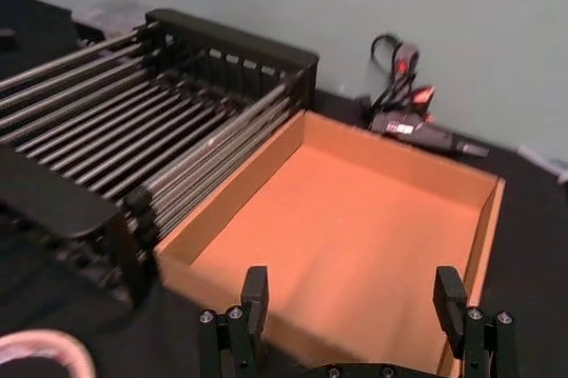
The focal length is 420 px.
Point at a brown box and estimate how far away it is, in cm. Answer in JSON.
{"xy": [350, 214], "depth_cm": 36.5}
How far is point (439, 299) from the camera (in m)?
0.171
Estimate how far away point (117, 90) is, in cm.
45.4
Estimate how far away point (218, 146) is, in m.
0.315
